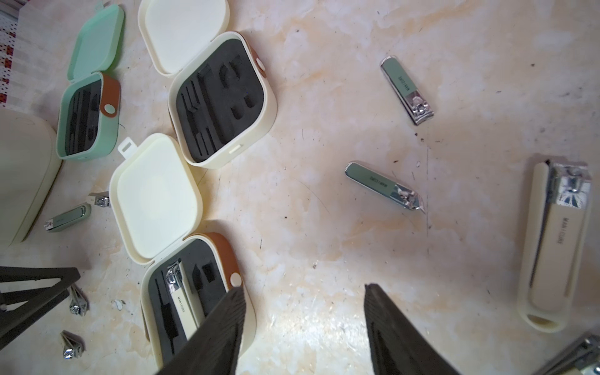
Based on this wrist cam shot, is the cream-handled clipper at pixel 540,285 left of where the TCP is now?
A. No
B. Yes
A. No
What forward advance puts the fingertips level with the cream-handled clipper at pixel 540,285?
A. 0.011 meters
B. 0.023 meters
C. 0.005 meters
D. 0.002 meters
B. 0.023 meters
